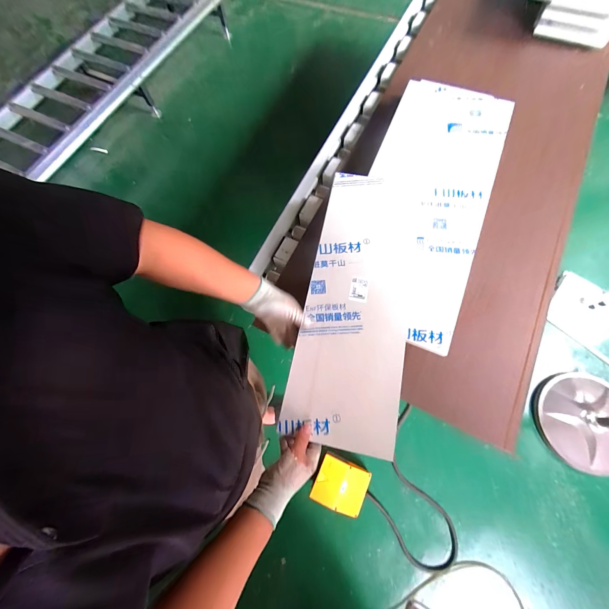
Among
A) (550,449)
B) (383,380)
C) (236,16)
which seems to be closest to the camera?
(383,380)

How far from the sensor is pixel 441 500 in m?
1.264

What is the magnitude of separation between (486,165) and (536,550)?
1.539m

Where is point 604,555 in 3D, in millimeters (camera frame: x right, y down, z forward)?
(1225, 1026, 1133)

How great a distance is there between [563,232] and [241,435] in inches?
39.23

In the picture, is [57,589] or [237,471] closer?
[57,589]

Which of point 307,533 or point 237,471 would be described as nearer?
point 237,471

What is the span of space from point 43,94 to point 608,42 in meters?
2.762

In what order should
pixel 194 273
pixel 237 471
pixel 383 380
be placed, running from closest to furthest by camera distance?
pixel 237 471, pixel 194 273, pixel 383 380

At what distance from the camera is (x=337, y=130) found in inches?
37.59

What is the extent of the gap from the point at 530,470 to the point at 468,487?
0.262m

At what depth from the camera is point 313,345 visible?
0.597 metres

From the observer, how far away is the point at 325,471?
1.187 metres

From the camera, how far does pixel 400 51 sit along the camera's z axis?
1.098 metres

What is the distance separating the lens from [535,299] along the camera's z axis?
71.5 centimetres

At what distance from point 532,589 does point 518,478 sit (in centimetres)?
41.3

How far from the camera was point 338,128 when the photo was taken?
95.4cm

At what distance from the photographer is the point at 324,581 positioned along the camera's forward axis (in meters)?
1.120

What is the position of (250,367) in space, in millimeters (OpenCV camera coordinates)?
(-121, 142, 626)

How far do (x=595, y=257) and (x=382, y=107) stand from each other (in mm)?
1970

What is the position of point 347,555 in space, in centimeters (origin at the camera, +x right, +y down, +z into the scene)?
(18.2, 105.8, 117.1)

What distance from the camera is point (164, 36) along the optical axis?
68.32 inches
